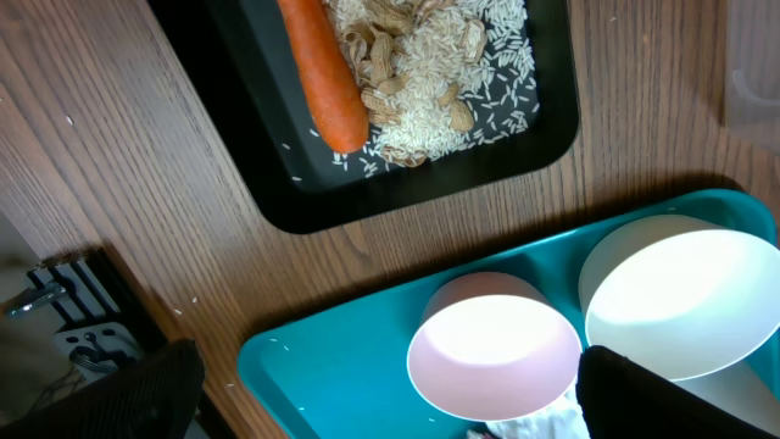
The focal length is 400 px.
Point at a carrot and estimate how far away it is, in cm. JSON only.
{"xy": [339, 115], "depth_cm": 22.1}
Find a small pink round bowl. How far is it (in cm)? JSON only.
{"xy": [494, 348], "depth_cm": 32.2}
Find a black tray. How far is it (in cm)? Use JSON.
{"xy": [226, 34], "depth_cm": 22.7}
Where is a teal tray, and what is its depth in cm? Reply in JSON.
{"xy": [323, 365], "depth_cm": 34.9}
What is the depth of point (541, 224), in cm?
27.8
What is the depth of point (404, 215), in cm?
28.0
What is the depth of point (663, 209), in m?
0.257
